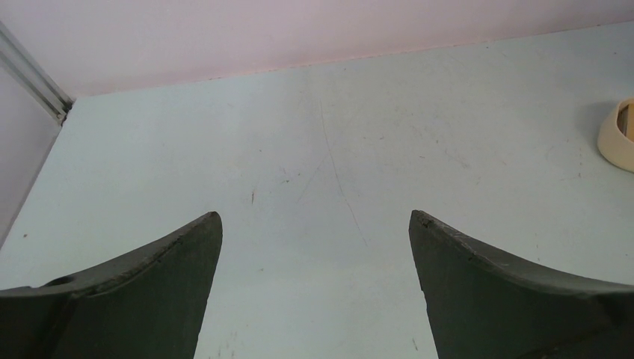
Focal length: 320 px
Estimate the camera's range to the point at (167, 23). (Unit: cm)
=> 50.0
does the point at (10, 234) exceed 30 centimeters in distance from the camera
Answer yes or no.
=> Yes
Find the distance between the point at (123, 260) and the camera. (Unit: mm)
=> 90
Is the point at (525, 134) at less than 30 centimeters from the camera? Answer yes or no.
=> No
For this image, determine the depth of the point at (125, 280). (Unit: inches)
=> 3.0
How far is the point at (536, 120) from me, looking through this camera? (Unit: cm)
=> 46.2
